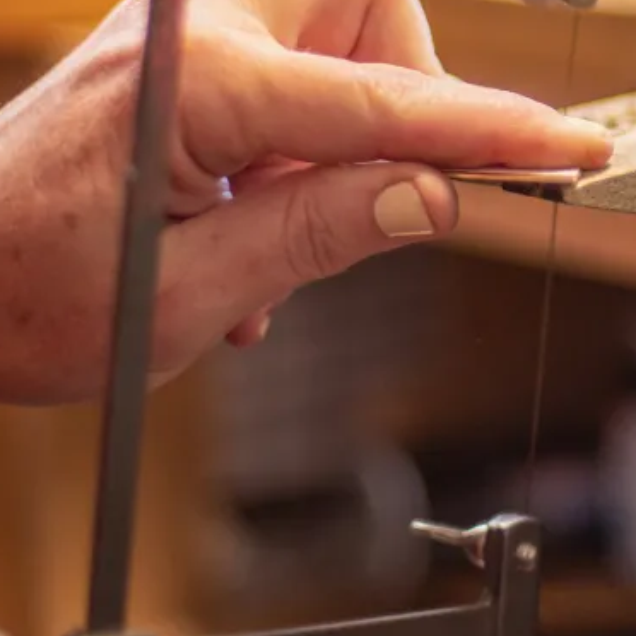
Between the thin saw blade wire at column 546, row 300 and point column 58, row 368, the object deeper in the scene is the thin saw blade wire at column 546, row 300.
Measured from the camera, point column 407, row 317 is 51.4 in away.
Measured from the camera, point column 216, row 525 is 47.3 in away.
Point column 397, row 197 is at a depth of 19.2 in.
